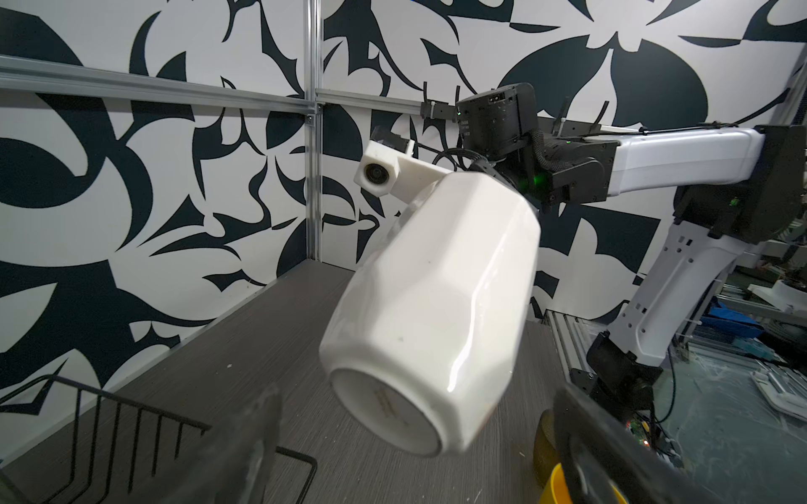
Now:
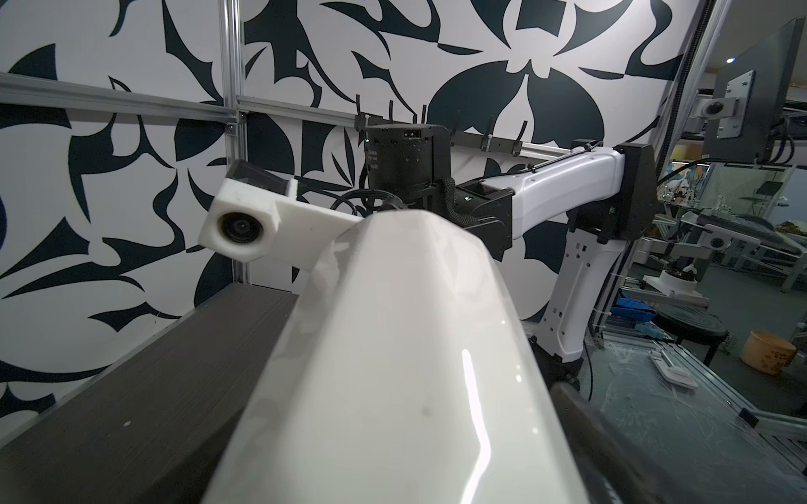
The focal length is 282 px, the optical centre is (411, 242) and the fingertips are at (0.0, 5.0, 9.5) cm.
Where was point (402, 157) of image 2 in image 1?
[489, 120]
